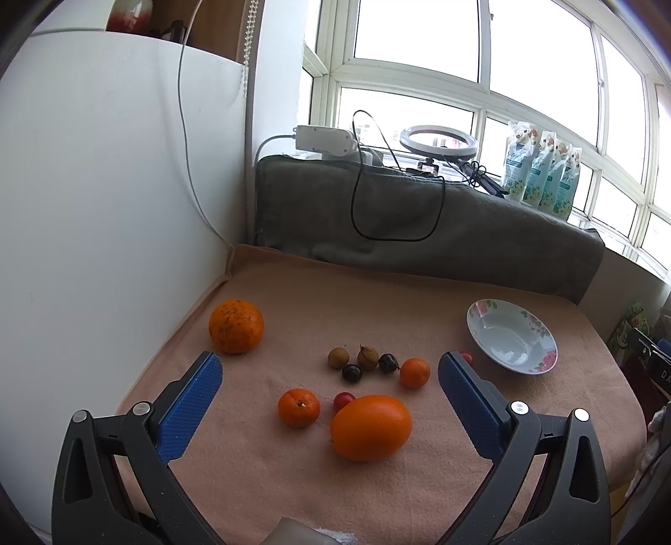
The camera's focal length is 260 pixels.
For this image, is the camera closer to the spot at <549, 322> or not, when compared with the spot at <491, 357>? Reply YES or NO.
NO
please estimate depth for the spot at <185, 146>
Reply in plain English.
The spot at <185, 146> appears at a camera distance of 25.8 centimeters.
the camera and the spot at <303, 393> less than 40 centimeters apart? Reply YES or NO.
YES
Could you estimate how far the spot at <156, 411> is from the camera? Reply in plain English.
Measured from the camera, the spot at <156, 411> is 6.2 centimeters away.
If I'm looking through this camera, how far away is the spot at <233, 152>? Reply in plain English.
Seen from the camera, the spot at <233, 152> lies at a depth of 38.3 centimeters.
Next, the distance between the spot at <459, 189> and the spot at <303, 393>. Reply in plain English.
The actual distance between the spot at <459, 189> and the spot at <303, 393> is close to 40.6 centimeters.
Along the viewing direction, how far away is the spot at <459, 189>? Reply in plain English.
In this image, the depth of the spot at <459, 189> is roughly 39.9 centimeters.
